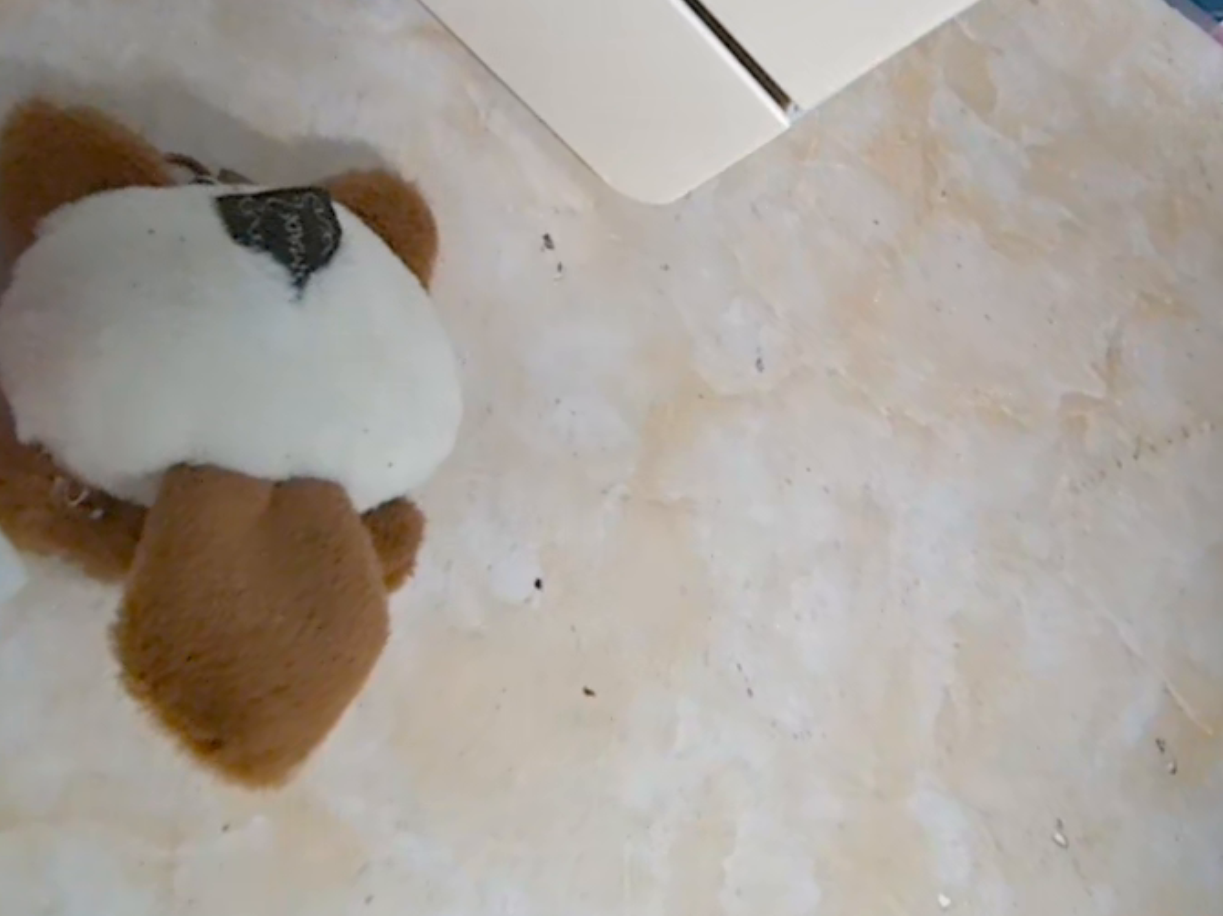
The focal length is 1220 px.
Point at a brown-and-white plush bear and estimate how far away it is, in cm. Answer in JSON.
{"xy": [218, 333], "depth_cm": 18.6}
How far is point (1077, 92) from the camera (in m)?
0.419
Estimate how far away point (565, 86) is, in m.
0.266
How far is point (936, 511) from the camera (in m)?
0.323
